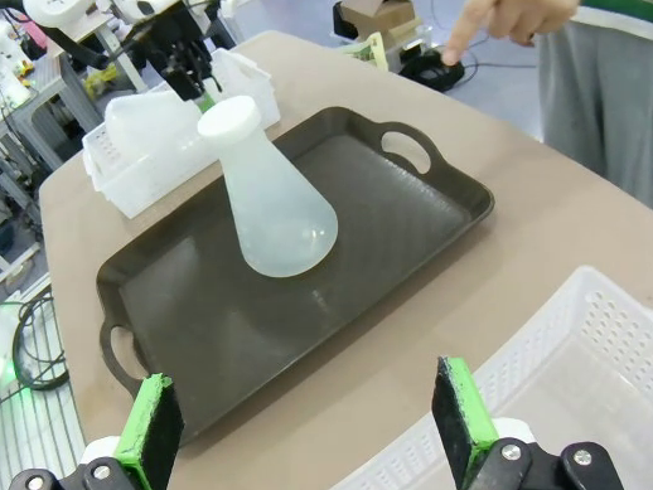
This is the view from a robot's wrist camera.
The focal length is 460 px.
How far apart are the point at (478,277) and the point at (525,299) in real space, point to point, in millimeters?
48 millimeters
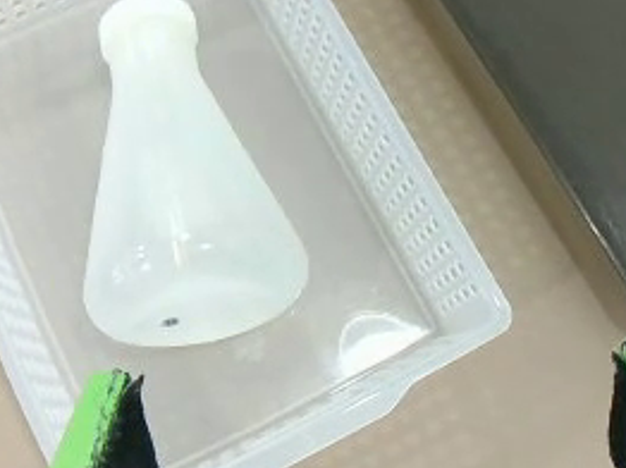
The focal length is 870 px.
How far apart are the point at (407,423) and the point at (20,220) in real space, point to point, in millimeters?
232 millimeters
